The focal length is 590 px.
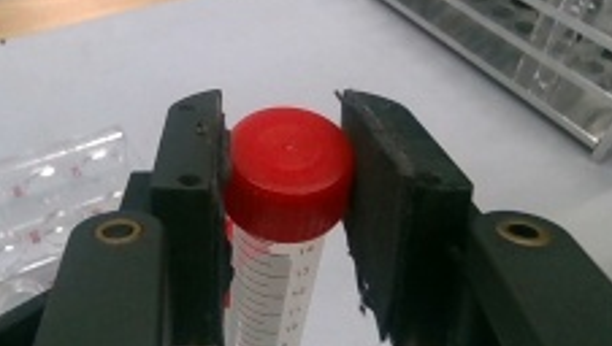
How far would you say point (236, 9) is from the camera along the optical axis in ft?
1.522

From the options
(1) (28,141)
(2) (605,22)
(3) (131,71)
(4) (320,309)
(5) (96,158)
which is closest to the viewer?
(5) (96,158)

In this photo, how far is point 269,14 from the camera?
0.465m

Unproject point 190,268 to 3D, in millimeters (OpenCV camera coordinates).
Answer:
(-16, 13, 80)

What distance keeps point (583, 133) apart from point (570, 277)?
34.5cm

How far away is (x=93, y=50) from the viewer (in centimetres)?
40.6

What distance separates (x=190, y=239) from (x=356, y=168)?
3.3 cm

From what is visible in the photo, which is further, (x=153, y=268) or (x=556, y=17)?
(x=556, y=17)

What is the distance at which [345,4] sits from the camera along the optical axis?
1.603 ft

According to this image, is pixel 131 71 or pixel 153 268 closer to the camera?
pixel 153 268

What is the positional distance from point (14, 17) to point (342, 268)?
0.349 metres

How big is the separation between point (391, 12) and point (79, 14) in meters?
0.259

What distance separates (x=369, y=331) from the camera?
0.283 m

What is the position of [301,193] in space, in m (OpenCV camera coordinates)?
(-0.001, 0.003, 0.093)

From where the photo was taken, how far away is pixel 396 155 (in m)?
0.085

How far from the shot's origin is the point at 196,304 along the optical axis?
82mm

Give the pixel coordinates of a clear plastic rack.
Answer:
(33, 214)

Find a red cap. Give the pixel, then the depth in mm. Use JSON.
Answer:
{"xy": [288, 174], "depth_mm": 96}

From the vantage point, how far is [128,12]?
0.444 m
